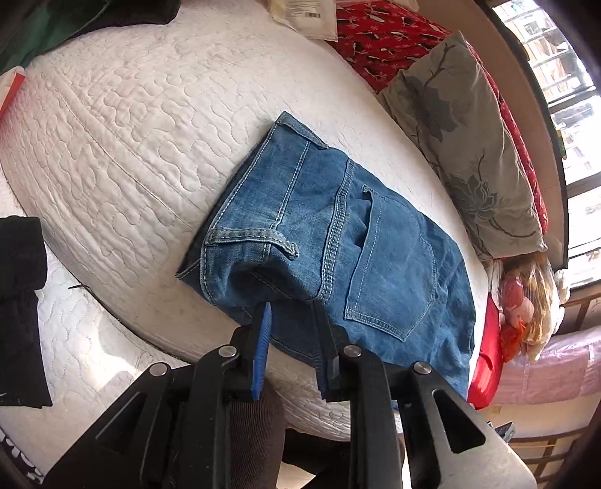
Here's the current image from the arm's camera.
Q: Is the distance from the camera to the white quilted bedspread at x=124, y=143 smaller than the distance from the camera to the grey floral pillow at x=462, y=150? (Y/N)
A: Y
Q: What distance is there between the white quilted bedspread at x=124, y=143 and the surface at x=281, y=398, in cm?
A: About 32.5 centimetres.
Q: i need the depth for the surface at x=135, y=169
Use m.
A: 0.155 metres from the camera.
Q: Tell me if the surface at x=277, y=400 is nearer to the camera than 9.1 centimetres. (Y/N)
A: N
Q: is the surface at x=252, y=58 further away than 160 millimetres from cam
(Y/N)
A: Y
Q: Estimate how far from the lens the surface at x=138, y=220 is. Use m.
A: 0.160 metres from the camera.
